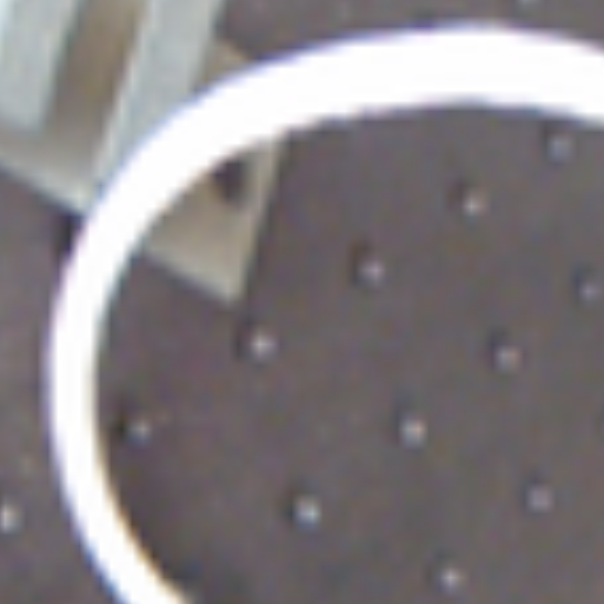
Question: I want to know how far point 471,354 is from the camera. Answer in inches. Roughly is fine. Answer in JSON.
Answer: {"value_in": 8}

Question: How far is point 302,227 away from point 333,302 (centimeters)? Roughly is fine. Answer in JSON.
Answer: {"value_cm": 1}

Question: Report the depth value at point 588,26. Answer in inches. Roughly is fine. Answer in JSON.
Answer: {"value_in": 9}

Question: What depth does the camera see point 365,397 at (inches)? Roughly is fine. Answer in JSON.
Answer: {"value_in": 8}

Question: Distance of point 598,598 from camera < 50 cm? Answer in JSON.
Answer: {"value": true}

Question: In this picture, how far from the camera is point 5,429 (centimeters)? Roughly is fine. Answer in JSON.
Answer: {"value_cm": 16}

